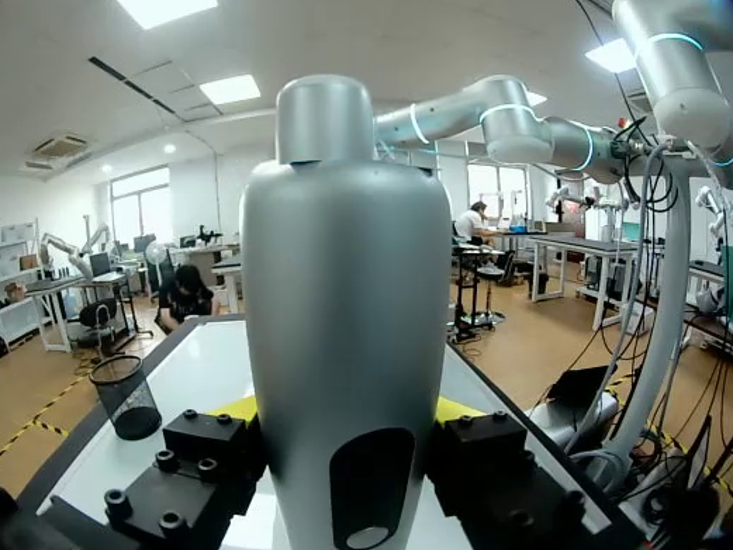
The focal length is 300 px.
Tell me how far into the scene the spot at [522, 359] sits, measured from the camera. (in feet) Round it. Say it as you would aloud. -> Six feet.
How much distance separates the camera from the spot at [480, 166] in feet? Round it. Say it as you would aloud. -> Seventeen feet.
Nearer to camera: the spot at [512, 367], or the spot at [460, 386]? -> The spot at [460, 386].
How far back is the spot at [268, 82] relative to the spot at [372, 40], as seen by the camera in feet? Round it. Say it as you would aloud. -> Two feet.
